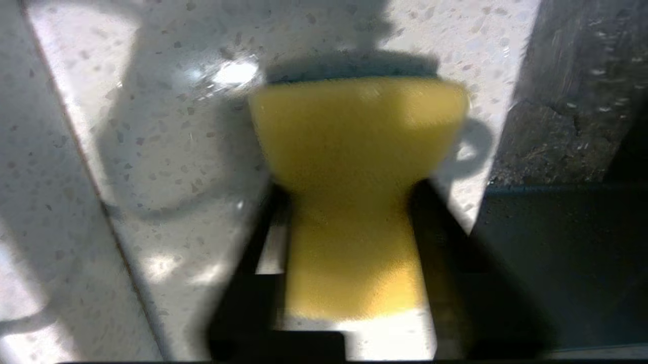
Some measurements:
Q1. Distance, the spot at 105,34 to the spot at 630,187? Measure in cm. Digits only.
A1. 54.2

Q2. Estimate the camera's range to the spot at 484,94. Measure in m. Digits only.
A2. 0.132

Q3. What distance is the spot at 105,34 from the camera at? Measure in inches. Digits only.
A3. 4.4

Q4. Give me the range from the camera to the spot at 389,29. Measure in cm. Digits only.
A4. 11.9

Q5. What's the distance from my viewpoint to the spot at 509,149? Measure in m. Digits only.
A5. 0.384

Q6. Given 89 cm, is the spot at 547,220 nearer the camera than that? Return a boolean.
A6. true

